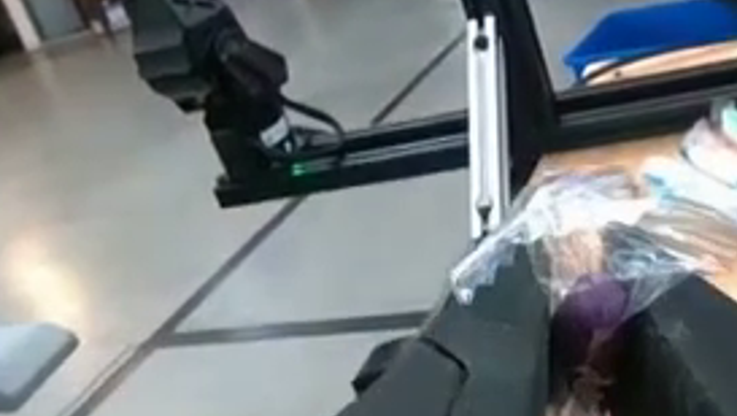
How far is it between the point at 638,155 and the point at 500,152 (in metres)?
0.090

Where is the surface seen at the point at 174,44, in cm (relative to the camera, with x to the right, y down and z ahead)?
(-14.1, -12.2, 65.7)

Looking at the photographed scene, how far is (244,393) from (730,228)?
175.4 centimetres

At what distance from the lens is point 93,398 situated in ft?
7.616

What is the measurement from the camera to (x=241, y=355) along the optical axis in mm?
2250

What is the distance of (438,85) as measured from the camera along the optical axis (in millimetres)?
3732

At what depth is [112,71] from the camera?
5427 mm

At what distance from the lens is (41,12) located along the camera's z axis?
208.16 inches

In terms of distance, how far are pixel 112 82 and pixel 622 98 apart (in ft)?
16.808

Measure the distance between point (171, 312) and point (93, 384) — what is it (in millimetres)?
308

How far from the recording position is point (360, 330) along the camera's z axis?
215.1cm

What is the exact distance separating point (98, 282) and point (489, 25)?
268.8 centimetres

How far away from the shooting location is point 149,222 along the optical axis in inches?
134.92

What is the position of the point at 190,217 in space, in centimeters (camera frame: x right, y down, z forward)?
(-64.0, 2.5, 333.5)

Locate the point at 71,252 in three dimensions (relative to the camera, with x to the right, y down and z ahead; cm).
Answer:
(-108.9, 15.4, 344.6)

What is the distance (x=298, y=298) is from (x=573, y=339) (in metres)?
2.350

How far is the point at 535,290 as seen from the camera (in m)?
0.086

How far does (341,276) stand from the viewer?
2.441m

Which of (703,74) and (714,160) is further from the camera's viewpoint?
(703,74)
